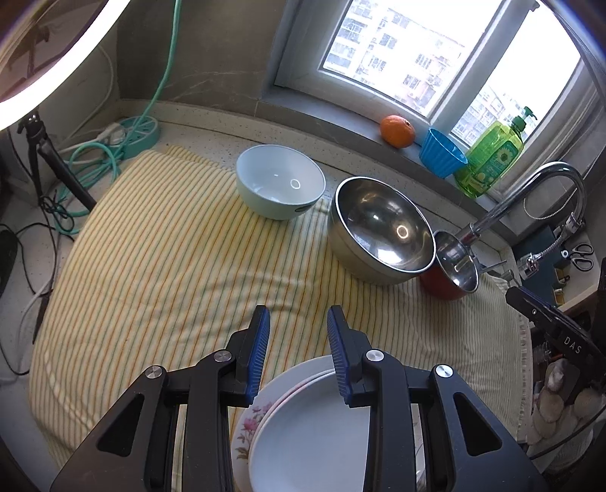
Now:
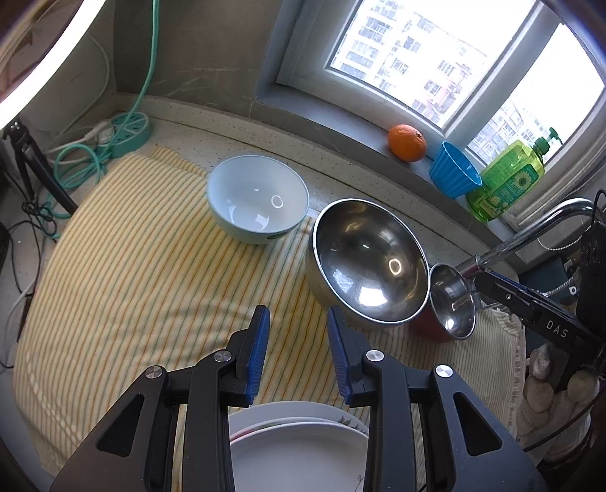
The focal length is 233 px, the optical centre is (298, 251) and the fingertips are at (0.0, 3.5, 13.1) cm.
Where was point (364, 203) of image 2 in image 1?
[371, 181]
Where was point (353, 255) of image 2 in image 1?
[365, 225]
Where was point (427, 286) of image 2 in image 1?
[432, 245]
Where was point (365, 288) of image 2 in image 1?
[381, 250]
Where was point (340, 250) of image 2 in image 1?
[355, 221]
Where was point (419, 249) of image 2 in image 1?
[421, 217]
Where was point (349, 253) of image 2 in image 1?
[362, 224]
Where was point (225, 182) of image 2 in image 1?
[250, 167]
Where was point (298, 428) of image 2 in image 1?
[332, 381]
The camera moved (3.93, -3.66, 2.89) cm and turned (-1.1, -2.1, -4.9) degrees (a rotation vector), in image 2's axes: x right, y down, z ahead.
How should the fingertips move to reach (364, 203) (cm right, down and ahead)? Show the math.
Match in image 1: (371, 181)
Lens distortion: too large to triangulate
Depth by eye ≈ 25.9 cm
Right of the camera ≈ 7.6 cm
Down from the camera ≈ -5.5 cm
Offset = (right, down, depth) - fingertips = (7.6, -5.5, 25.9) - (0.0, 3.5, 13.1) = (7.6, -9.0, 12.8) cm
Between the fingers? no
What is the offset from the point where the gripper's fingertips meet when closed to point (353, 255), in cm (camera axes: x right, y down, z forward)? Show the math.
Match in image 1: (365, 225)
Lens distortion: small
Corrected for the turn = (365, 225) rotated by (1.1, 2.1, 4.9) degrees = (377, 226)
Disparity in y = 226 - 255 = -29 px
Pixels from centre = 226 - 251 = -25 px
Depth = (focal length × move down - pixels from centre × move ahead) / disparity = (233 × (-3.66) - (-25) × 2.89) / (-29) = (-852.78 - (-72.25)) / (-29) = -780.53 / (-29) = 26.9 cm
Right of the camera = (x - centre x) × depth / focal length = (353 - 298) × 26.9 / 233 = 6.3 cm
Down from the camera = (y - centre y) × depth / focal length = (255 - 251) × 26.9 / 233 = 0.5 cm
Offset = (right, down, depth) - fingertips = (6.3, 0.5, 26.9) - (0.0, 3.5, 13.1) = (6.3, -3.0, 13.8) cm
Between the fingers? no
